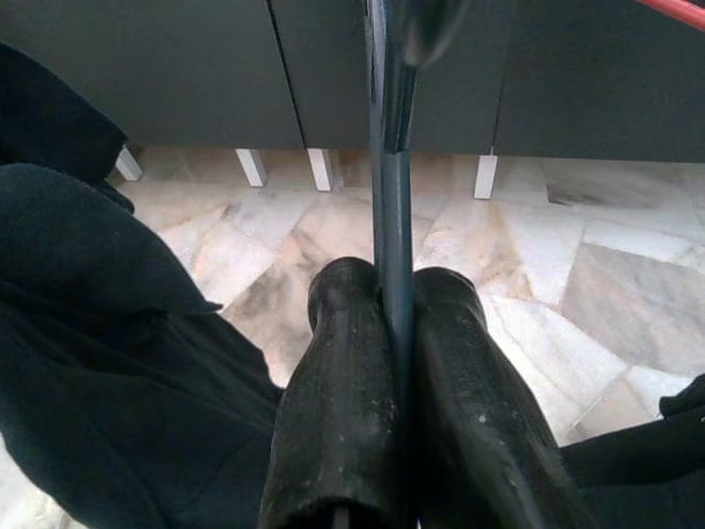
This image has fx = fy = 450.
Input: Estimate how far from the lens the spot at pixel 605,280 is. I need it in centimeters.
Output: 90.1 cm
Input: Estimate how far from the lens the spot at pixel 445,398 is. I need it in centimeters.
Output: 6.0 cm
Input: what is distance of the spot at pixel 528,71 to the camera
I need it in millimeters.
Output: 712 mm
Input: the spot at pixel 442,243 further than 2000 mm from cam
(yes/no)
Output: no
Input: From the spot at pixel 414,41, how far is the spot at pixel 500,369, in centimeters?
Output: 4.9 cm
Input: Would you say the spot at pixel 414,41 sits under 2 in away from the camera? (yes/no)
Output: no
